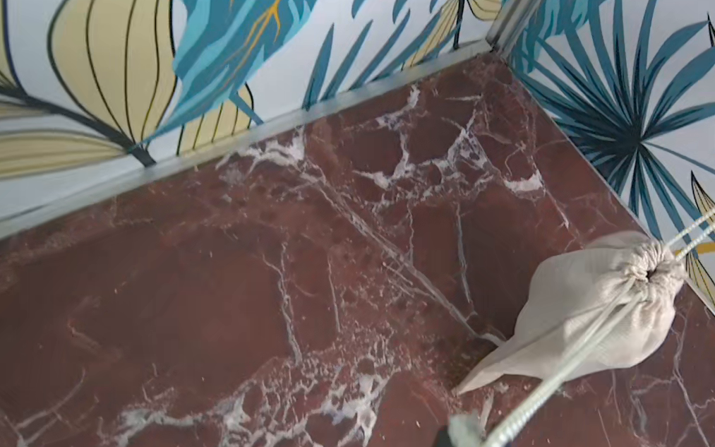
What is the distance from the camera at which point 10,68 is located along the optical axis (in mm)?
358

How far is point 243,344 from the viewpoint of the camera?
440 millimetres

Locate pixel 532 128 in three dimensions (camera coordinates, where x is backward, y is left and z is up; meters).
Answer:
(-0.644, -0.255, 0.128)

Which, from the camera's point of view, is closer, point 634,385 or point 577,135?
point 634,385

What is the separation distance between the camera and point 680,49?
526mm

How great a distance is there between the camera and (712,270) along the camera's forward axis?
24.37 inches

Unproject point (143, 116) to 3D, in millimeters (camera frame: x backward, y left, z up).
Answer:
(-458, 175, 89)

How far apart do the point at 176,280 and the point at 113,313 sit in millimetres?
46

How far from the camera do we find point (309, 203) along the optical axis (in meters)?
0.510

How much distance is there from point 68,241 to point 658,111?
67.8cm

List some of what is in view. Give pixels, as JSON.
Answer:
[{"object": "beige drawstring pouch", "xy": [593, 311]}]

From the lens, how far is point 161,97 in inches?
17.70

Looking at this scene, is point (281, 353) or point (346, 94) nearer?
point (281, 353)

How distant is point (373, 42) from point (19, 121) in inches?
13.06

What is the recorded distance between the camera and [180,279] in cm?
45.3

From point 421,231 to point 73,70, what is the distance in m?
0.321

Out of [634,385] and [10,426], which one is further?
[634,385]

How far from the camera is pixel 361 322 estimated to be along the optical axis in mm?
467
